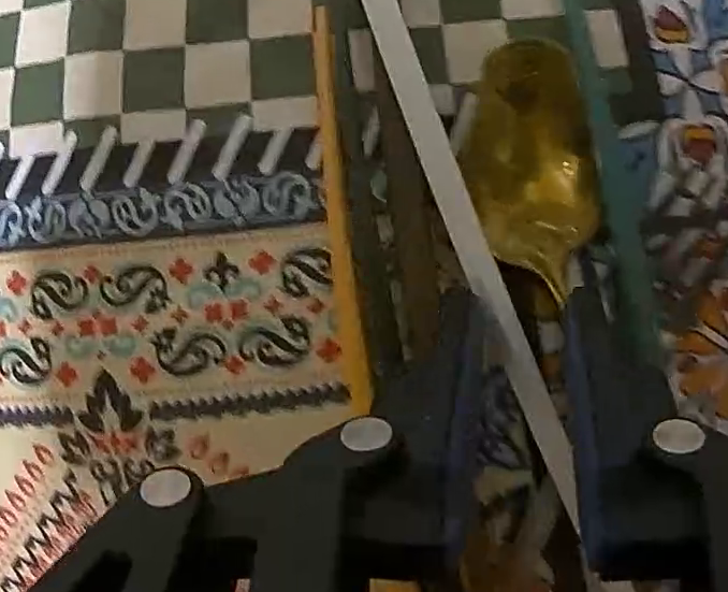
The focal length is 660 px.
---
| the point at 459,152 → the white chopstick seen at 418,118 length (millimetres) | 11 |
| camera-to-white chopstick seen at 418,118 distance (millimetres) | 131 |
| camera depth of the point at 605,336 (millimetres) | 100 |
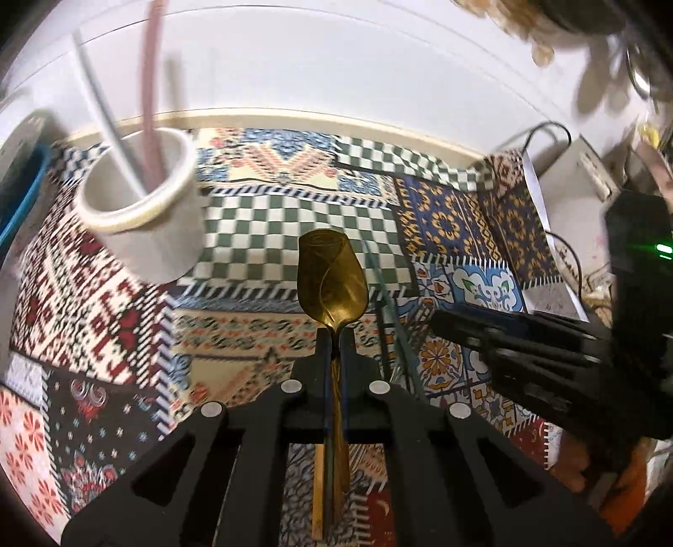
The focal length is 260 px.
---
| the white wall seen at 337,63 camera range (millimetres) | 212 |
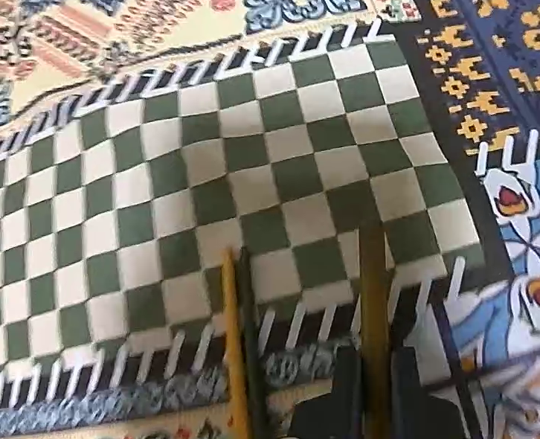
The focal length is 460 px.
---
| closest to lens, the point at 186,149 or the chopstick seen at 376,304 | chopstick seen at 376,304 |
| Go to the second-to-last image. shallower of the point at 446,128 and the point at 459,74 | point at 459,74 |
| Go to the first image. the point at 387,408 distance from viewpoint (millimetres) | 95 |
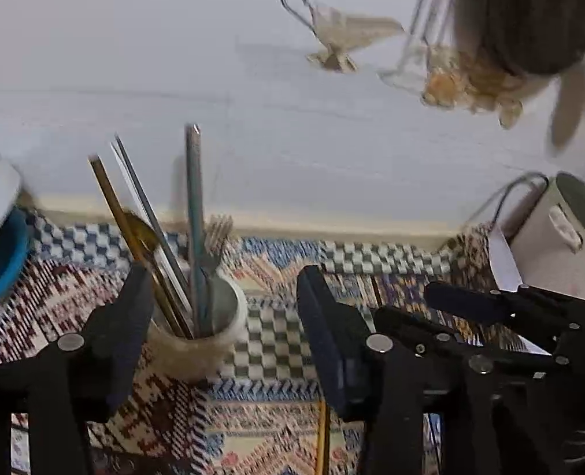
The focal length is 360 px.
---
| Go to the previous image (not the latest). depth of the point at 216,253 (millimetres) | 149 |
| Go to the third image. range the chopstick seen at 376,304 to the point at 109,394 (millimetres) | 93 |
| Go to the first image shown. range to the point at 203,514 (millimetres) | 80 |
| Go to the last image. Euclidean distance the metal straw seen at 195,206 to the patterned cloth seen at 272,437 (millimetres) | 238 |
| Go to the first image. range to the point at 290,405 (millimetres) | 136 |
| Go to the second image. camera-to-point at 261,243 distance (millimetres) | 218 |
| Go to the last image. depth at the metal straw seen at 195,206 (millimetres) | 301 |
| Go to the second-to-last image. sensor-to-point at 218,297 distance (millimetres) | 144 |
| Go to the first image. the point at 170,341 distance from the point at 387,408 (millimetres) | 59 |
